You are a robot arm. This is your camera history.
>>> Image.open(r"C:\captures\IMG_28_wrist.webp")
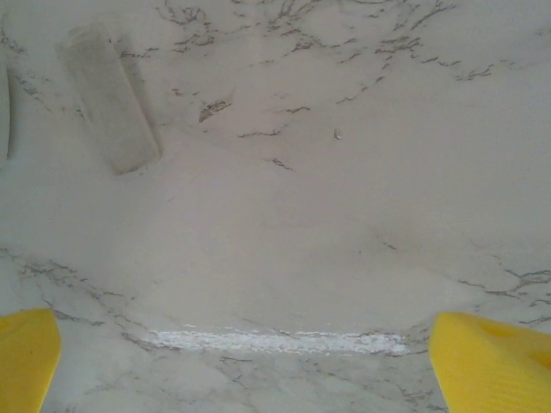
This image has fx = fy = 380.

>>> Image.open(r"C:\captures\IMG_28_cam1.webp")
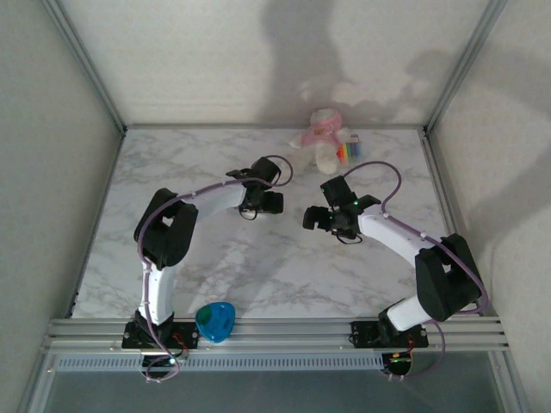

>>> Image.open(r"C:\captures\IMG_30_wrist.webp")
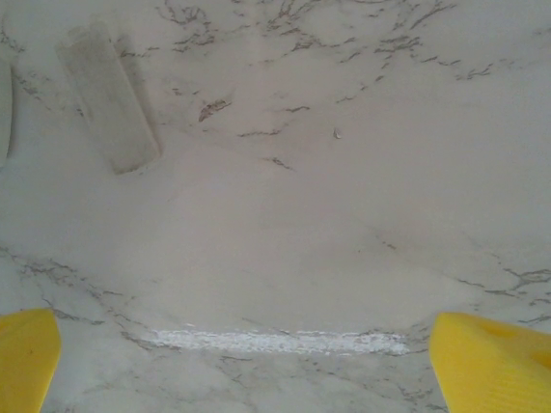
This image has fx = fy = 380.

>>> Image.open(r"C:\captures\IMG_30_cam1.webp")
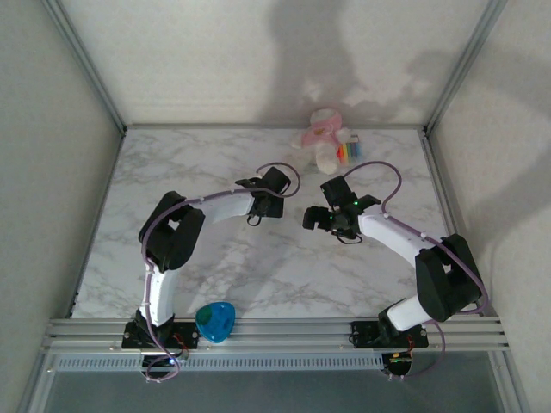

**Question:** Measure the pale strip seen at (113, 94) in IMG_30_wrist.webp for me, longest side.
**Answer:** ~6.6cm.

